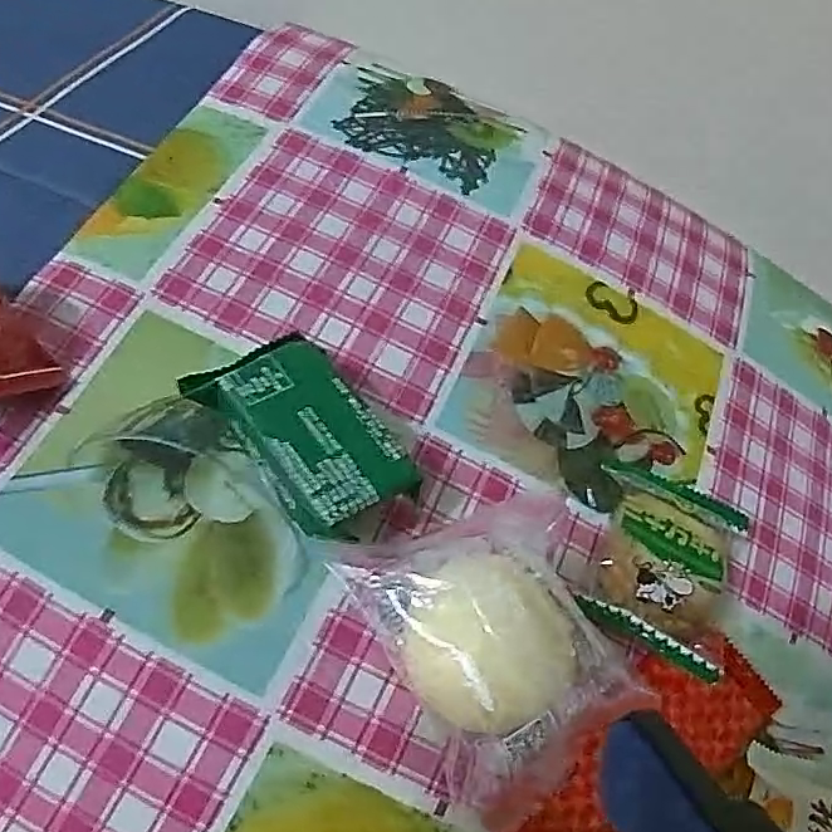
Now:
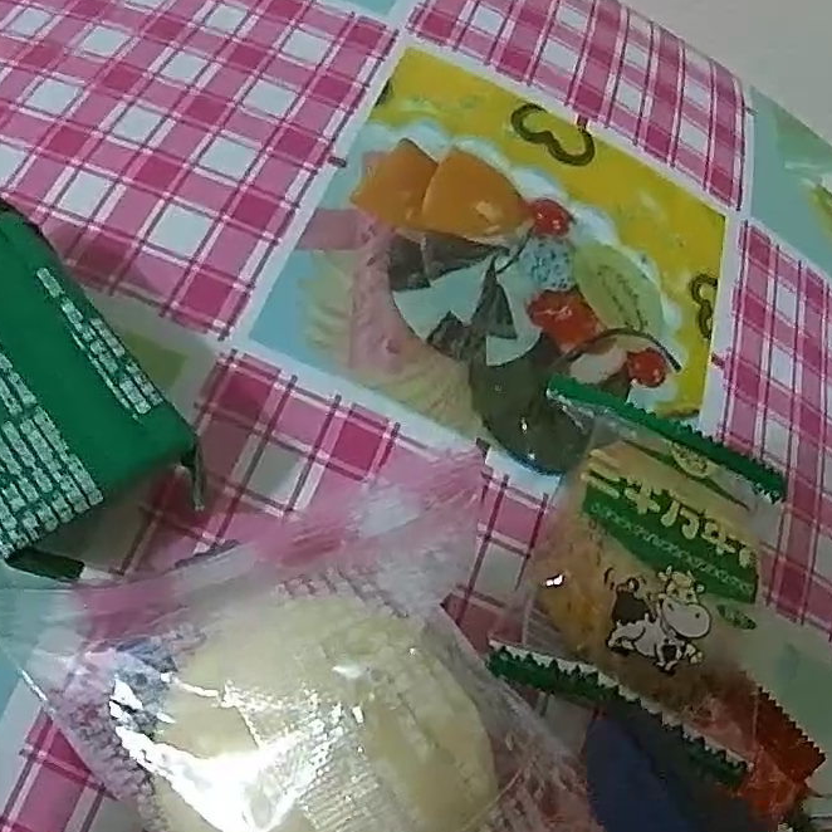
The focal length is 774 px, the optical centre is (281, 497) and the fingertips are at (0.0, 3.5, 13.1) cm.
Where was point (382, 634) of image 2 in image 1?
[522, 567]
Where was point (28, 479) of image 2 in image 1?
[341, 487]
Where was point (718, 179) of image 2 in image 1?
[721, 328]
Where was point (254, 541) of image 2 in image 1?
[445, 533]
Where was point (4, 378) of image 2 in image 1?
[322, 435]
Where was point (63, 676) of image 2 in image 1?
[348, 595]
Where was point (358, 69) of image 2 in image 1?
[492, 257]
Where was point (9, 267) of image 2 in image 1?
[317, 374]
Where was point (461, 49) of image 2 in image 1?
[556, 242]
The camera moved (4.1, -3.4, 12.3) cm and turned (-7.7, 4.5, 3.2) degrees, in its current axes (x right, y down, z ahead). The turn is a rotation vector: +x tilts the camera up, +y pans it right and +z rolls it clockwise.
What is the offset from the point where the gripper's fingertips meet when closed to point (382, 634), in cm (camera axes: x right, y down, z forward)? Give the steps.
Same point in image 1: (522, 567)
Lens distortion: small
Without the rotation = (522, 567) rotated by (7.7, -4.5, -3.2) degrees = (457, 451)
Disparity in y = 451 − 634 = -183 px
Pixels from centre = 451 − 497 = -46 px
Depth = (focal length × move down − pixels from centre × move ahead) ÷ disparity = (774 × (-3.4) − (-46) × 12.3) ÷ (-183) = (-2631.6 − (-565.8)) ÷ (-183) = -2065.8 ÷ (-183) = 11.3 cm
Right of the camera = (x − centre x) × depth ÷ focal length = (382 − 281) × 11.3 ÷ 774 = 1.5 cm
Down from the camera = (y − centre y) × depth ÷ focal length = (634 − 497) × 11.3 ÷ 774 = 2.0 cm
Offset = (right, down, depth) − fingertips = (1.5, 2.0, 11.3) − (0.0, 3.5, 13.1) = (1.5, -1.5, -1.8) cm
Between the fingers? no
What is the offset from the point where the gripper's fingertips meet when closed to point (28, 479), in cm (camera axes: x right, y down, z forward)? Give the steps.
Same point in image 1: (341, 487)
Lens distortion: small
Without the rotation = (341, 487) rotated by (7.7, -4.5, -3.2) degrees = (277, 381)
Disparity in x = 277 − 28 = 249 px
Pixels from centre = 277 − 281 = -4 px
Depth = (focal length × move right − pixels from centre × move ahead) ÷ disparity = (774 × 4.1 − (-4) × 12.3) ÷ 249 = (3173.4 − (-49.2)) ÷ 249 = 3222.6 ÷ 249 = 12.9 cm
Right of the camera ≈ -4.4 cm
Down from the camera ≈ -0.3 cm
Offset = (right, down, depth) − fingertips = (-4.4, -0.3, 12.9) − (0.0, 3.5, 13.1) = (-4.4, -3.8, -0.2) cm
Between the fingers? no
